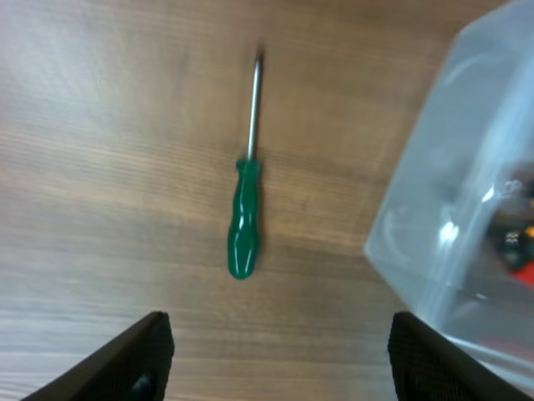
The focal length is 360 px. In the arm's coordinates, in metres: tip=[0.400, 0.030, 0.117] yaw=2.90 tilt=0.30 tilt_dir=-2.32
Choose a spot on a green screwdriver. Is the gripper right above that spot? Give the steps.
Green screwdriver: pixel (243, 243)
Spot straight below the gripper: (253, 220)
Offset right in the image ≈ -0.006 m
Offset up in the image ≈ -0.014 m
Image right, in the arm's axes = (cos(yaw), sin(yaw)) = (cos(2.90), sin(2.90)) = (-0.971, 0.239)
Image up, in the arm's axes = (-sin(yaw), cos(yaw)) = (-0.239, -0.971)
Move = offset right × image right + offset up × image up = -0.006 × (-0.971, 0.239) + (-0.014) × (-0.239, -0.971) = (0.009, 0.012) m
Target = tip + move = (0.400, 0.030) + (0.009, 0.012) = (0.409, 0.042) m
Distance to move = √(0.009² + 0.012²) = 0.015 m
Lined up (within 0.02 m)? 0.015 < 0.02, so yes
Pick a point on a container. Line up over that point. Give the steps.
Container: pixel (504, 133)
Spot straight below the gripper: (253, 220)
Offset right in the image ≈ 0.167 m
Offset up in the image ≈ 0.051 m
Image right, in the arm's axes = (cos(yaw), sin(yaw)) = (cos(2.90), sin(2.90)) = (-0.971, 0.239)
Image up, in the arm's axes = (-sin(yaw), cos(yaw)) = (-0.239, -0.971)
Move = offset right × image right + offset up × image up = 0.167 × (-0.971, 0.239) + 0.051 × (-0.239, -0.971) = (-0.174, -0.010) m
Target = tip + move = (0.400, 0.030) + (-0.174, -0.010) = (0.226, 0.020) m
Distance to move = √((-0.174)² + (-0.010)²) = 0.174 m
Lined up before the move (within 0.02 m)? 0.174 ≥ 0.02, so no
